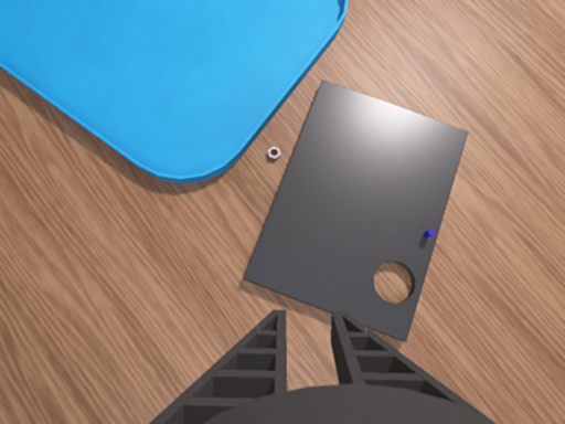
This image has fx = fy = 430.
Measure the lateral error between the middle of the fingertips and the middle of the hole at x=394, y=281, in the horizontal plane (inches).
3.5
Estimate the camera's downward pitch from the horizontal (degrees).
77
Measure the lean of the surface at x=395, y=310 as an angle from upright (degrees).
90
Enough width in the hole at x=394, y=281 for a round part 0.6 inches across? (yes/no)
yes
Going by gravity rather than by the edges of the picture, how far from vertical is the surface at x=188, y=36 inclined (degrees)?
90
